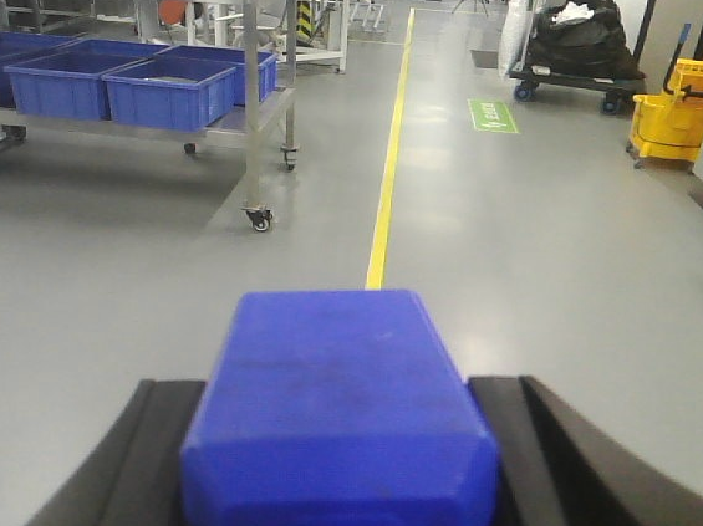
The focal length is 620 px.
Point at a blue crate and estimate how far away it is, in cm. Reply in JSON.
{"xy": [144, 101], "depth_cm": 213.5}
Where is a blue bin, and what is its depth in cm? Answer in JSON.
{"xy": [341, 452], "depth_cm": 7.7}
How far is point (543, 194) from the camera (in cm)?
288.3
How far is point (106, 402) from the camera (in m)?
1.548
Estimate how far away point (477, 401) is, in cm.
9.9
